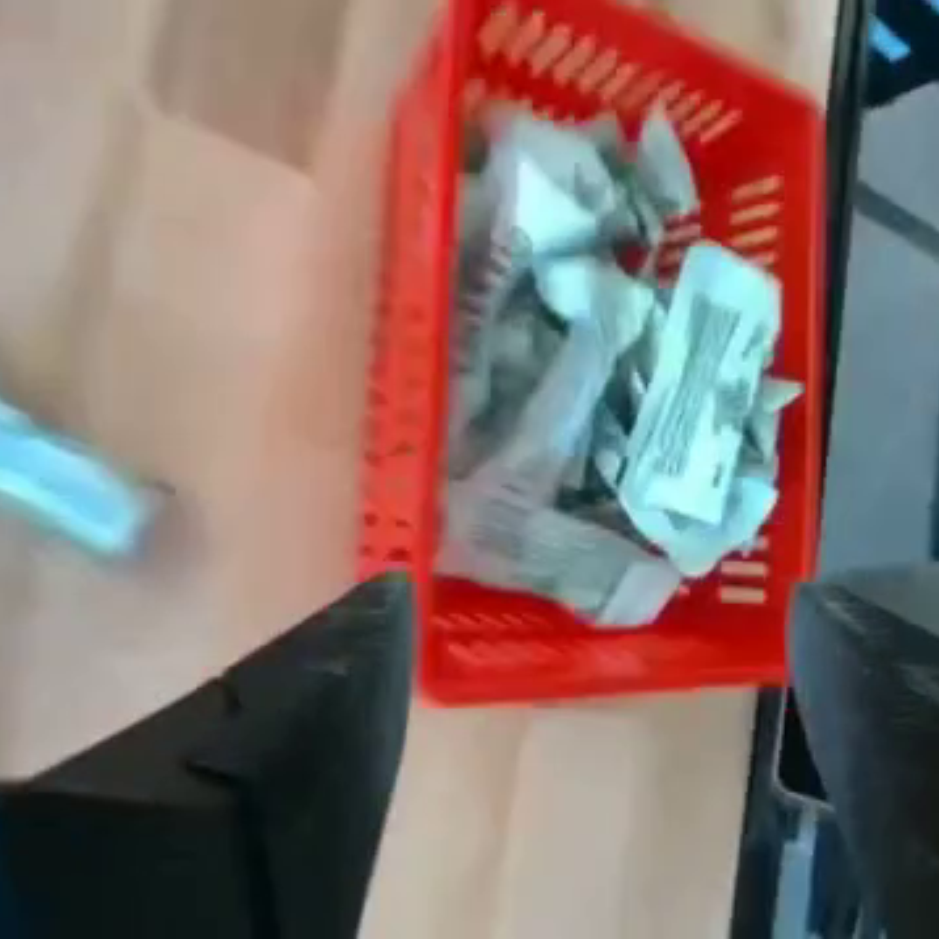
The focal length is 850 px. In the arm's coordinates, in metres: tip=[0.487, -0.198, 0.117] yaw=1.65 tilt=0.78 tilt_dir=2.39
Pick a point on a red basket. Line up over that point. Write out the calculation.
Red basket: pixel (570, 56)
Spot straight below the gripper: (302, 612)
Offset right in the picture ~ 0.040 m
Offset up in the picture ~ 0.129 m
Picture right, in the arm's axes = (cos(yaw), sin(yaw)) = (cos(1.65), sin(1.65)) = (-0.079, 0.997)
Picture up, in the arm's axes = (-sin(yaw), cos(yaw)) = (-0.997, -0.079)
Move = offset right * picture right + offset up * picture up = 0.040 * (-0.079, 0.997) + 0.129 * (-0.997, -0.079) = (-0.132, 0.030) m
New position = tip + move = (0.487, -0.198) + (-0.132, 0.030) = (0.355, -0.168) m
Distance to move = sqrt((-0.132)**2 + 0.030**2) = 0.135 m
Lined up already (within 0.02 m)? 0.135 >= 0.02, so no
